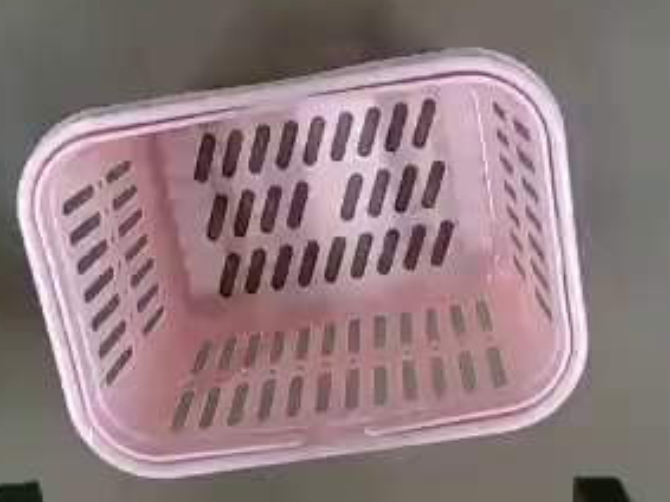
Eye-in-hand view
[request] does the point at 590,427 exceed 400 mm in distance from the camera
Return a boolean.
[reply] true
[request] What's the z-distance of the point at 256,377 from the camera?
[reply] Along the camera's viewing axis, the point at 256,377 is 572 mm out.
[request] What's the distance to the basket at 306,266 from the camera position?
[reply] The camera sees the basket at 306,266 at a depth of 629 mm.
